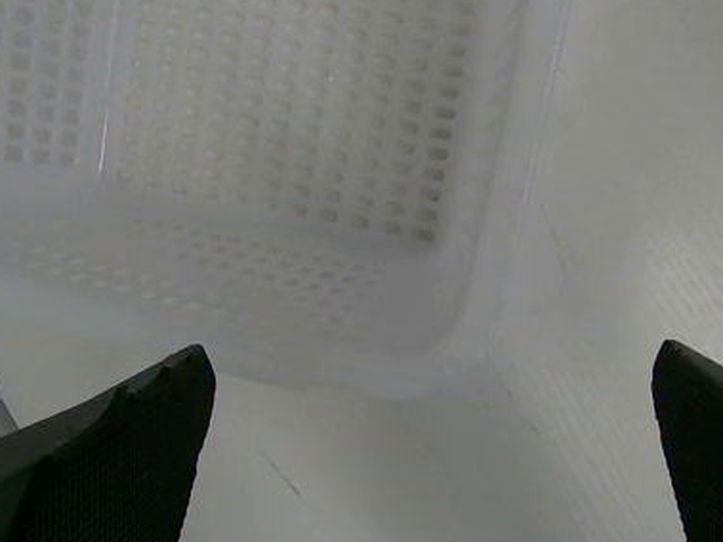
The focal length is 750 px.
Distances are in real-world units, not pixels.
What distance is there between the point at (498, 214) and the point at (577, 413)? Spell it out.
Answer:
five inches
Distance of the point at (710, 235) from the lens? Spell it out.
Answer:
twelve inches
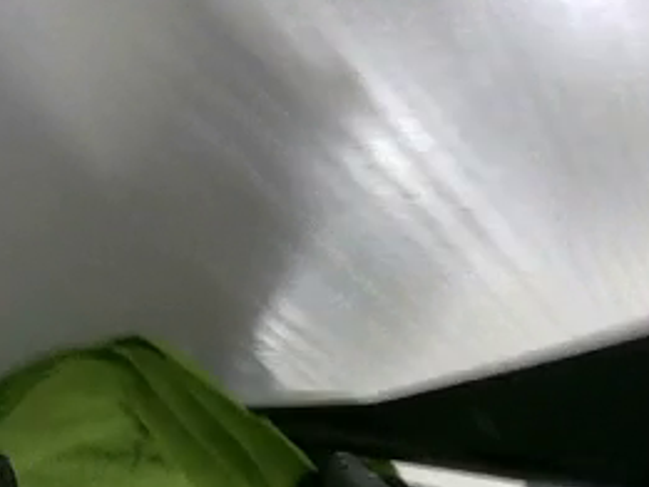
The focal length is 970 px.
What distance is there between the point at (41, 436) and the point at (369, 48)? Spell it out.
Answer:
three inches
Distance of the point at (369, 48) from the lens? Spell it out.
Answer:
seven inches
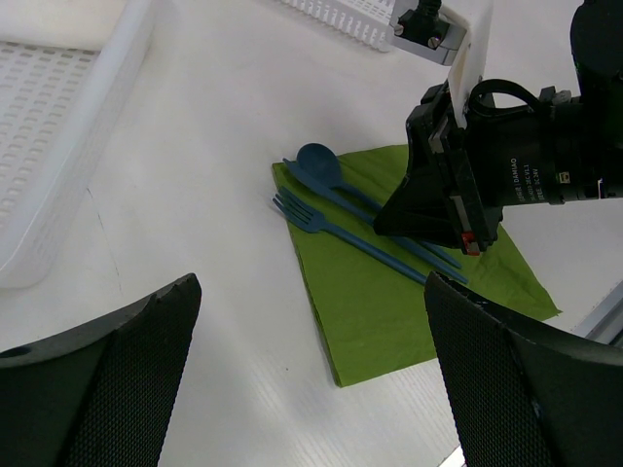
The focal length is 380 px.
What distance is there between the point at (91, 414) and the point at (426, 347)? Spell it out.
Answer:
ten inches
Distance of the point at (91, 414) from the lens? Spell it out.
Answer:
three inches
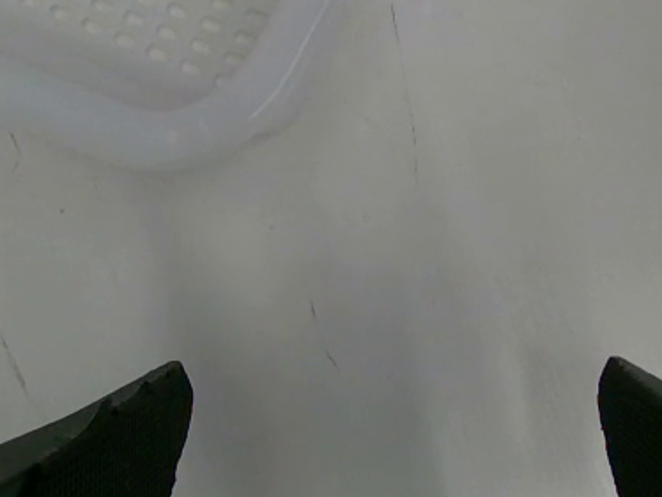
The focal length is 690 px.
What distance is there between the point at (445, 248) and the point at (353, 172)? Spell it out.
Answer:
two inches
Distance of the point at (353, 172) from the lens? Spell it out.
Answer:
ten inches
